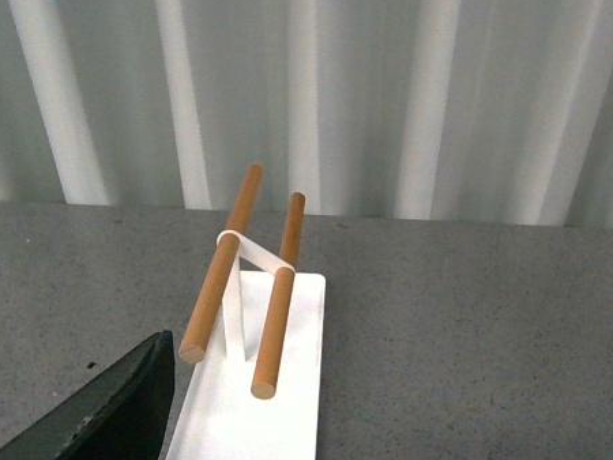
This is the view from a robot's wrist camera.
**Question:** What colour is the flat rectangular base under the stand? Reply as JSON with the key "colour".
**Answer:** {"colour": "white"}

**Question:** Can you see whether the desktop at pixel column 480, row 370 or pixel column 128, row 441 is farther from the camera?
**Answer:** desktop at pixel column 480, row 370

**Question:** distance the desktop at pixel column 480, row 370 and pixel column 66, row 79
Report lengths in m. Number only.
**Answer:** 0.545

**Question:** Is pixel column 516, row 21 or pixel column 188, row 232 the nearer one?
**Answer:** pixel column 516, row 21

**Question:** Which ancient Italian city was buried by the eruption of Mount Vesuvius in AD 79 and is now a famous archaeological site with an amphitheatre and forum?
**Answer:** Pompeii

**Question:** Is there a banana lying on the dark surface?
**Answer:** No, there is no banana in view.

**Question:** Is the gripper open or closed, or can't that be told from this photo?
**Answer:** It can't be told for sure, because only one dark part shows at the lower left edge.

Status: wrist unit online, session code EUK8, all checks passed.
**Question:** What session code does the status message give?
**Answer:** EUK8

